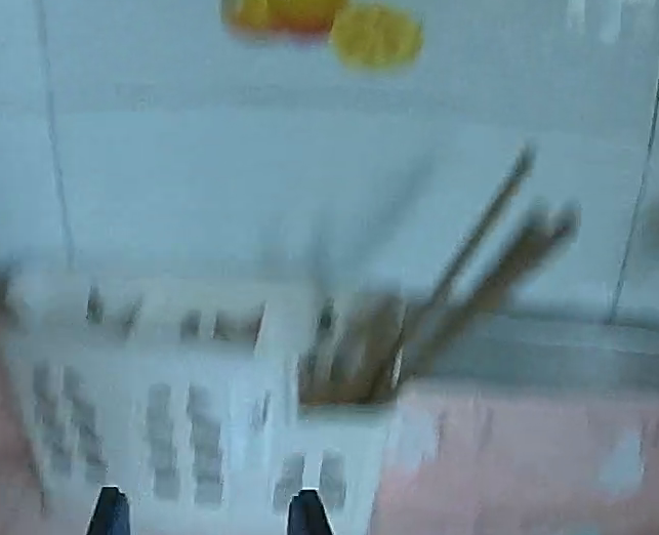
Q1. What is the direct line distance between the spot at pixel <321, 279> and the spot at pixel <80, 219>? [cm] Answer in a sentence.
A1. A straight line from the spot at pixel <321, 279> to the spot at pixel <80, 219> would be 14.4 centimetres long.

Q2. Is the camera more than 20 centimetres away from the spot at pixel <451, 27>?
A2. yep

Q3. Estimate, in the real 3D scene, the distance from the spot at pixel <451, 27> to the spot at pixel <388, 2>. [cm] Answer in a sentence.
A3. The distance of the spot at pixel <451, 27> from the spot at pixel <388, 2> is about 3.3 centimetres.

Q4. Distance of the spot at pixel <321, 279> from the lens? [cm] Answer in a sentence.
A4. Seen from the camera, the spot at pixel <321, 279> lies at a depth of 35.9 centimetres.

